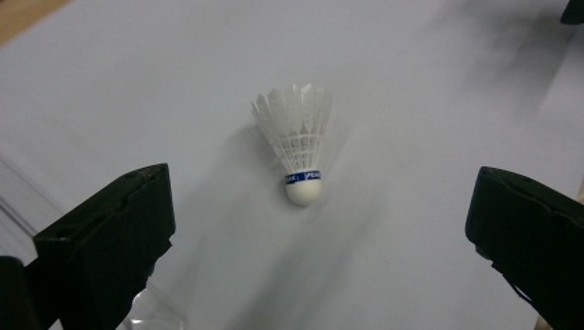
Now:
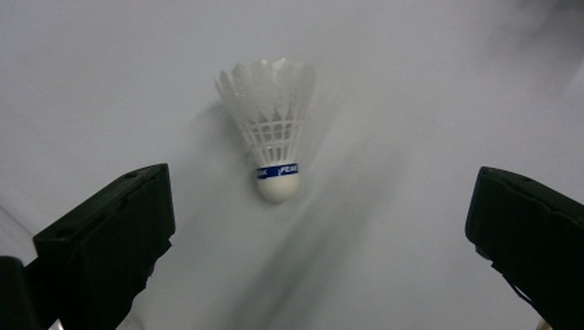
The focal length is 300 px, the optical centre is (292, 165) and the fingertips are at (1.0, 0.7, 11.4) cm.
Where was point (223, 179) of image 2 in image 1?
[253, 187]
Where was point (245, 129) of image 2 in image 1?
[276, 143]
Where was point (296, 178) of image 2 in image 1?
[319, 183]
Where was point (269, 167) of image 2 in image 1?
[296, 173]
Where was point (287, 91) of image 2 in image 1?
[312, 110]
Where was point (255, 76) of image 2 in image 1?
[287, 97]
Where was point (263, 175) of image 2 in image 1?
[292, 180]
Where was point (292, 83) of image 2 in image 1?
[316, 104]
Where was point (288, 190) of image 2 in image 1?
[313, 194]
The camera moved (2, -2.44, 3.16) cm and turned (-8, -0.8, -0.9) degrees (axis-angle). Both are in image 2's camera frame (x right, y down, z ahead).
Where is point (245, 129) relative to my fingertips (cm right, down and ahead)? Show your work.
In image 1: (276, 143)
Lens distortion: small
Corrected for the turn = (276, 143) rotated by (8, 0.8, 0.9) degrees = (281, 100)
Shift in x = 281 − 245 = 36 px
Pixels from centre = 281 − 292 = -11 px
Depth = (focal length × move right − pixels from centre × move ahead) ÷ shift = (300 × 2 − (-11) × 3.16) ÷ 36 = (600 − (-34.76)) ÷ 36 = 634.76 ÷ 36 = 17.6 cm
Right of the camera = (x − centre x) × depth ÷ focal length = (245 − 292) × 17.6 ÷ 300 = -2.8 cm
Down from the camera = (y − centre y) × depth ÷ focal length = (129 − 165) × 17.6 ÷ 300 = -2.1 cm
From the fingertips = (right, down, depth) − fingertips = (-2.8, -2.1, 17.6) − (1.0, 0.7, 11.4) = (-3.8, -2.8, 6.2) cm
If I closed now, would that point be between the fingertips? no
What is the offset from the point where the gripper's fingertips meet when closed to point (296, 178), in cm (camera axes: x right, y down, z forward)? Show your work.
In image 1: (319, 183)
Lens distortion: small
Corrected for the turn = (319, 183) rotated by (8, 0.8, 0.9) degrees = (323, 141)
Shift in y = 141 − 178 = -37 px
Pixels from centre = 141 − 165 = -24 px
Depth = (focal length × move down − pixels from centre × move ahead) ÷ shift = (300 × (-2.44) − (-24) × 3.16) ÷ (-37) = (-732 − (-75.84)) ÷ (-37) = -656.16 ÷ (-37) = 17.7 cm
Right of the camera = (x − centre x) × depth ÷ focal length = (296 − 292) × 17.7 ÷ 300 = 0.2 cm
Down from the camera = (y − centre y) × depth ÷ focal length = (178 − 165) × 17.7 ÷ 300 = 0.8 cm
From the fingertips = (right, down, depth) − fingertips = (0.2, 0.8, 17.7) − (1.0, 0.7, 11.4) = (-0.8, 0.1, 6.3) cm
If I closed now, would that point be between the fingertips? no
